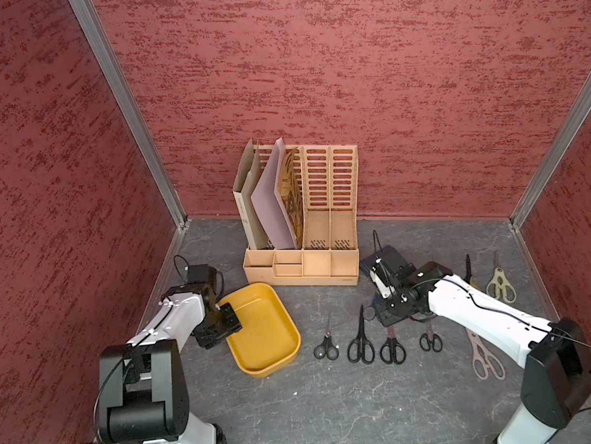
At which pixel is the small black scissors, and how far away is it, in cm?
(326, 349), 92.9 cm
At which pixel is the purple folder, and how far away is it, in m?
(265, 198), 0.957 m
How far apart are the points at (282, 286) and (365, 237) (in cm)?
33.1
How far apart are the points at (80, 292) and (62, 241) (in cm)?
12.2
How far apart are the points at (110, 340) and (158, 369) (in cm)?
56.0
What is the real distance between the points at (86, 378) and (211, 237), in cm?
52.5
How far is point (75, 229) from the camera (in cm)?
76.9
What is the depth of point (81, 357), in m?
0.788
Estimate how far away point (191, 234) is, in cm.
120.1
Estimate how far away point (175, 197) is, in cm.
118.7
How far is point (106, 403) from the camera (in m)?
0.444
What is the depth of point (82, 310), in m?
0.786
